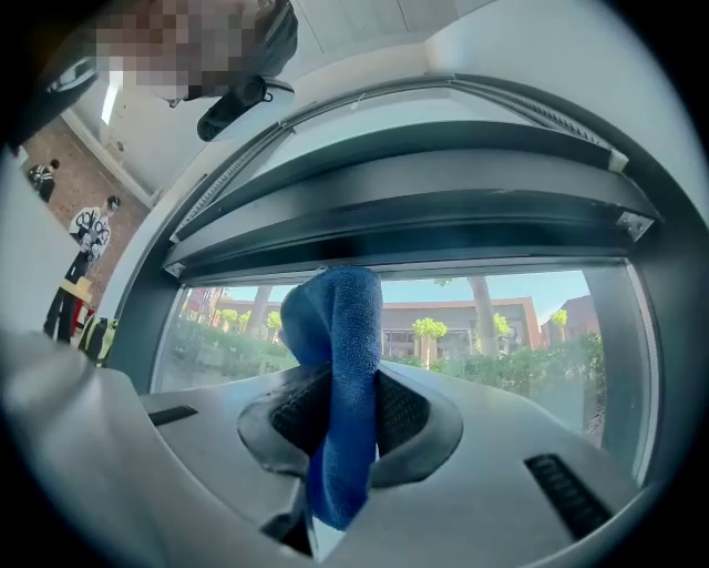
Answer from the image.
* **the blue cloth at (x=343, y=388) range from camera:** 8.4cm.
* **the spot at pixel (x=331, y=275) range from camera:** 10.7cm.
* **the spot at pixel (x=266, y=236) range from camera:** 16.5cm.
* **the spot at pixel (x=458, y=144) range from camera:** 11.5cm.
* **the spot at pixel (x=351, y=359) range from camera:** 8.8cm.
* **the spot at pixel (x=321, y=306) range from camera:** 10.8cm.
